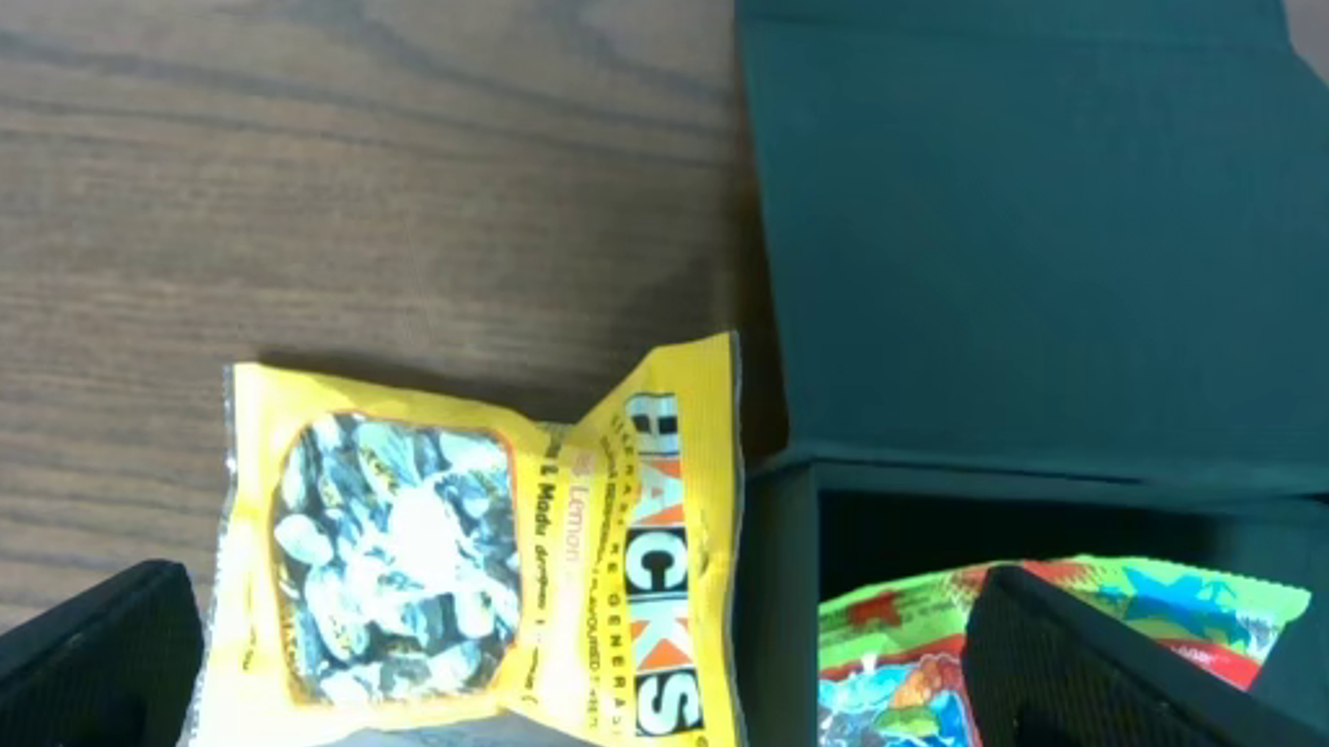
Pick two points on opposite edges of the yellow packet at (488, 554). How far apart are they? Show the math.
Actual size ≈ 14.8 cm
Opposite edges: (221, 554), (735, 554)
Apparent size = 735 − 221 = 514 px
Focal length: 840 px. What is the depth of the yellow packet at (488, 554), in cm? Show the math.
Distance = focal length × actual size ÷ apparent size = 840 × 14.8 ÷ 514 = 24.2 cm
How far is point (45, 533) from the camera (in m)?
0.262
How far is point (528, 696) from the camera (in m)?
0.219
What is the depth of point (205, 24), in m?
0.308
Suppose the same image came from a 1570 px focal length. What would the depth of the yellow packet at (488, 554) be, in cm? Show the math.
Distance = focal length × actual size ÷ apparent size = 1570 × 14.8 ÷ 514 = 45.2 cm
